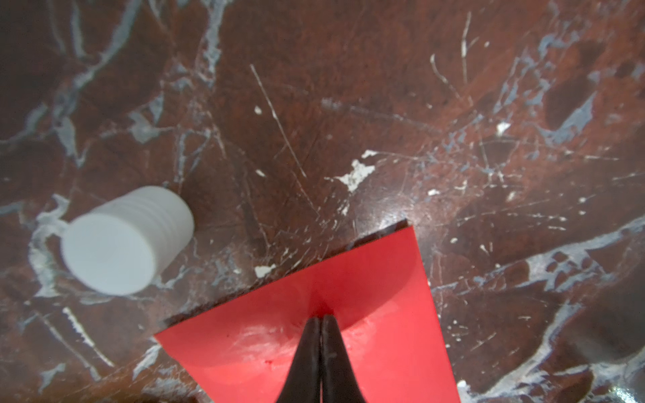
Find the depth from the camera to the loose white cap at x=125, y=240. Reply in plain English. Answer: That's 0.058m.
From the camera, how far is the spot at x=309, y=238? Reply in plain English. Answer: Somewhere near 0.086m.
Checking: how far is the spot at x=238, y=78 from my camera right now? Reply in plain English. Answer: Maybe 0.068m.
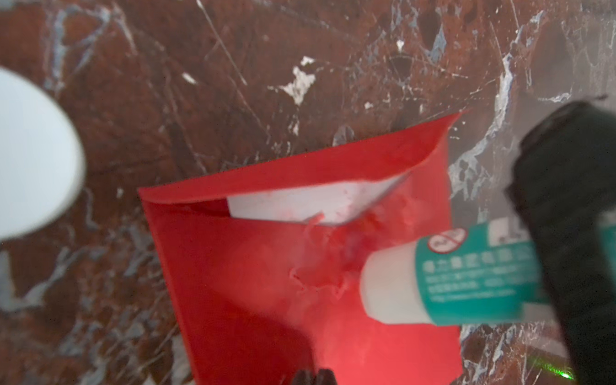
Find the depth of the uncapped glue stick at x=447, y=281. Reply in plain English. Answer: That's 0.073m.
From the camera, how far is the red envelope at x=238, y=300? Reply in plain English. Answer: Somewhere near 0.083m.
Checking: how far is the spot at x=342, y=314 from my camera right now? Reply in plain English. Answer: Maybe 0.102m.
